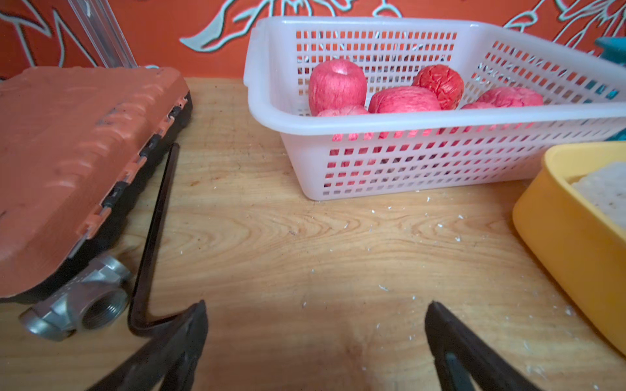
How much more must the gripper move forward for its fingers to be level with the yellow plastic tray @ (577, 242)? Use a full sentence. For the fingertips to be even with the yellow plastic tray @ (577, 242), the arm must advance 5.6 cm.
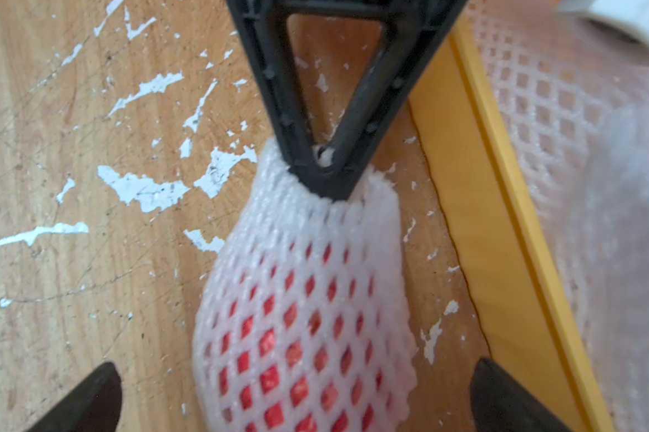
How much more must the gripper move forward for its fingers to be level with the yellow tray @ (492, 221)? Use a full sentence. For the fingertips to be even with the yellow tray @ (492, 221), the arm must advance 7.1 cm.
